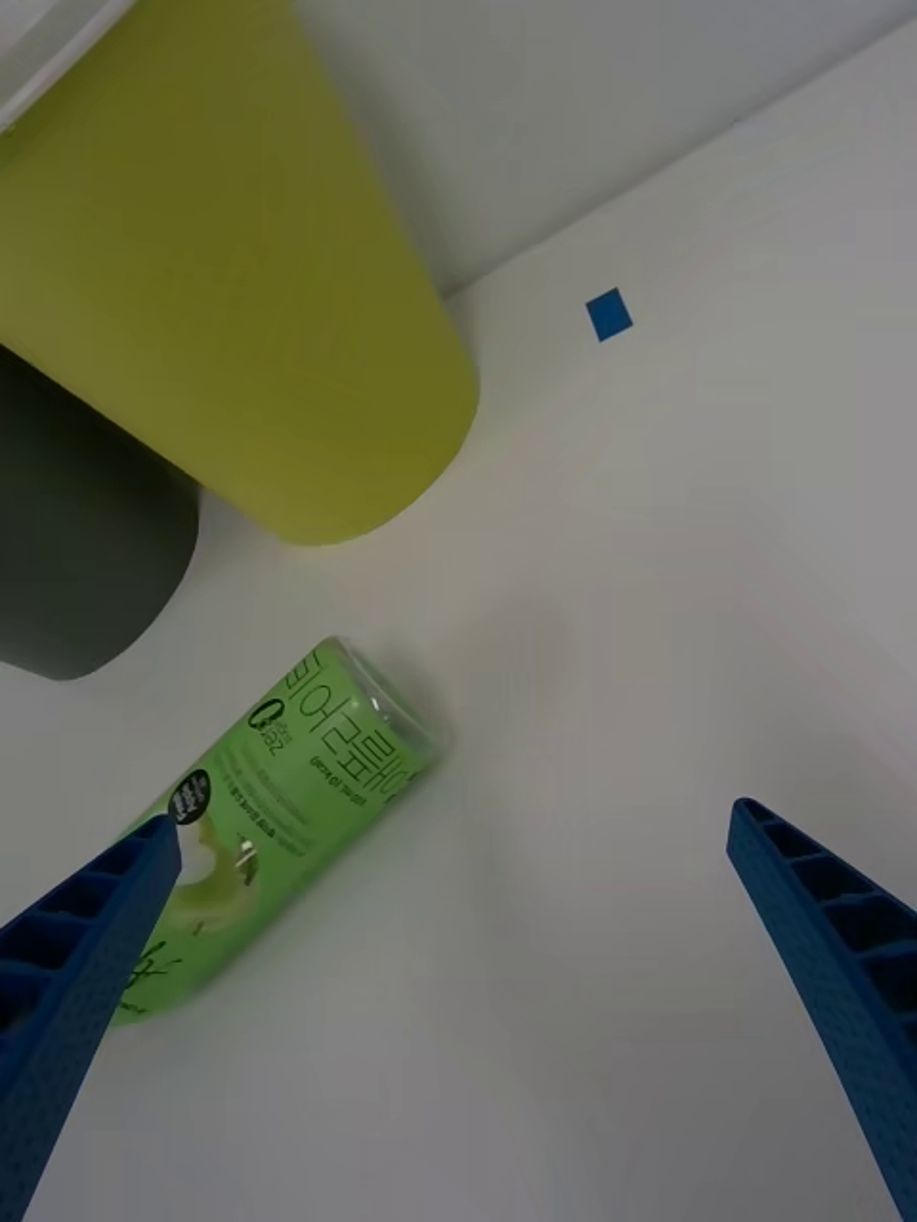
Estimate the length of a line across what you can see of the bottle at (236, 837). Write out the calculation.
Physical size ≈ 6.2 cm
Edges: (180, 780), (293, 894)
Size in the image = √((293 − 180)² + (894 − 780)²) = 161 px
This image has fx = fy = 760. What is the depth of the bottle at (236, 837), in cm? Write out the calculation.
Depth = focal length × physical size ÷ size in the image = 760 × 6.2 ÷ 161 = 29.3 cm
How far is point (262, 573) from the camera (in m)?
0.44
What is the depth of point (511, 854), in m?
0.27
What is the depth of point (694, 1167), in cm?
20.0
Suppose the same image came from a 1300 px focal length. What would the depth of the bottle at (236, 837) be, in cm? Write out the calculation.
Depth = focal length × physical size ÷ size in the image = 1300 × 6.2 ÷ 161 = 50.1 cm
